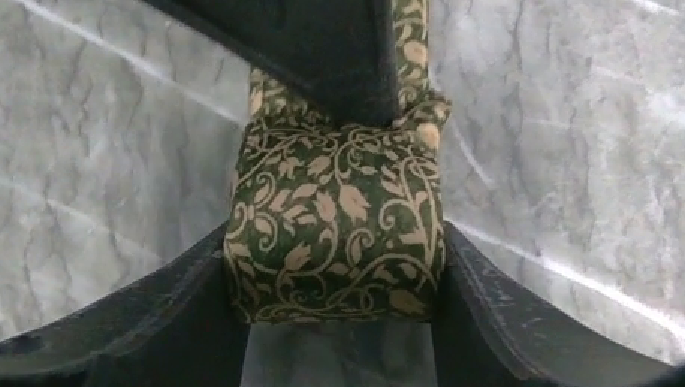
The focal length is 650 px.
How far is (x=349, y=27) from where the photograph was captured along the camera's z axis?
12.8 cm

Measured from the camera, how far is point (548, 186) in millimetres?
161

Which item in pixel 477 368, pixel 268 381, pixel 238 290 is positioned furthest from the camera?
pixel 268 381

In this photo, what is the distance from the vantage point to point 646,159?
16.3 centimetres

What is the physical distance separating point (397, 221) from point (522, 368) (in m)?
0.058

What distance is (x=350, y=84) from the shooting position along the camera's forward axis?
0.137m

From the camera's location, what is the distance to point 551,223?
16.0 centimetres

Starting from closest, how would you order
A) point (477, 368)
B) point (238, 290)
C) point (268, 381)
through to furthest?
point (477, 368)
point (238, 290)
point (268, 381)

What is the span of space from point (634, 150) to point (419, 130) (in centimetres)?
6.3

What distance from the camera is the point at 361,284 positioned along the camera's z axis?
0.124 meters

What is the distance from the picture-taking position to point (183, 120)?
6.43 inches

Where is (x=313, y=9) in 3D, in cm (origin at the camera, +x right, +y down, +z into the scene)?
(-0.6, -3.6, 12.6)

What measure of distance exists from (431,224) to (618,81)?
0.254 ft

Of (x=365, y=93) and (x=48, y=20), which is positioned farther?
(x=48, y=20)

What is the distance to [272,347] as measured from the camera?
0.510ft

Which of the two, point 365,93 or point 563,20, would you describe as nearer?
point 365,93

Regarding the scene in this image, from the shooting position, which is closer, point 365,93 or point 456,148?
point 365,93

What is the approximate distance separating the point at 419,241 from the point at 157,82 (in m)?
0.083

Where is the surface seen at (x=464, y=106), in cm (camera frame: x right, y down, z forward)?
(3.1, -2.2, 16.4)

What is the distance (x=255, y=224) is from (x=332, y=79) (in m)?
0.035

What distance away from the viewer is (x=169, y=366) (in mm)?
87

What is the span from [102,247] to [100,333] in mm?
82

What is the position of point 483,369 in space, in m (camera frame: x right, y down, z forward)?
(0.018, 0.022, 0.081)
